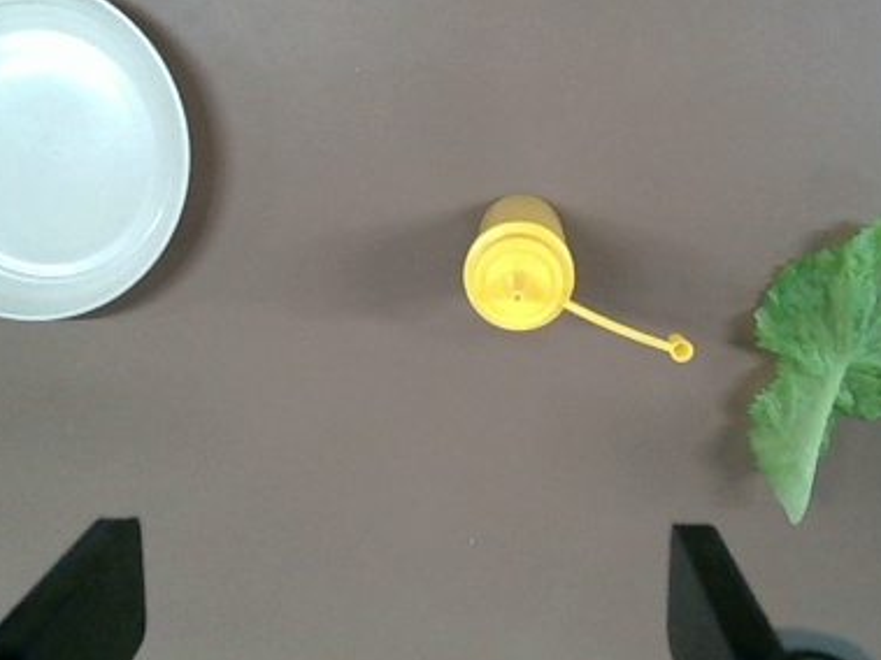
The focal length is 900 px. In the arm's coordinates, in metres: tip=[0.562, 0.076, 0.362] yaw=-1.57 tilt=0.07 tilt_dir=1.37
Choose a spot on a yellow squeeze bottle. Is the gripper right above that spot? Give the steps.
Yellow squeeze bottle: at (517, 270)
Where the gripper would land: (477, 307)
Offset right in the image ≈ 0.017 m
Offset up in the image ≈ 0.016 m
Image right, in the arm's axes = (cos(yaw), sin(yaw)) = (cos(-1.57), sin(-1.57)) = (0.001, -1.000)
Image up, in the arm's axes = (-sin(yaw), cos(yaw)) = (1.000, 0.001)
Move = offset right × image right + offset up × image up = 0.017 × (0.001, -1.000) + 0.016 × (1.000, 0.001) = (0.016, -0.017) m
Target = tip + move = (0.562, 0.076) + (0.016, -0.017) = (0.578, 0.059) m
Distance to move = √(0.016² + (-0.017)²) = 0.023 m
Lined up (within 0.02 m)? 0.023 ≥ 0.02, so no
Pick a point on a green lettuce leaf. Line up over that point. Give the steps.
Green lettuce leaf: at (863, 319)
Where the gripper would land: (477, 307)
Offset right in the image ≈ 0.206 m
Offset up in the image ≈ -0.034 m
Image right, in the arm's axes = (cos(yaw), sin(yaw)) = (cos(-1.57), sin(-1.57)) = (0.001, -1.000)
Image up, in the arm's axes = (-sin(yaw), cos(yaw)) = (1.000, 0.001)
Move = offset right × image right + offset up × image up = 0.206 × (0.001, -1.000) + (-0.034) × (1.000, 0.001) = (-0.034, -0.206) m
Target = tip + move = (0.562, 0.076) + (-0.034, -0.206) = (0.528, -0.130) m
Distance to move = √((-0.034)² + (-0.206)²) = 0.209 m
Lined up to begin with (within 0.02 m)? 0.209 ≥ 0.02, so no
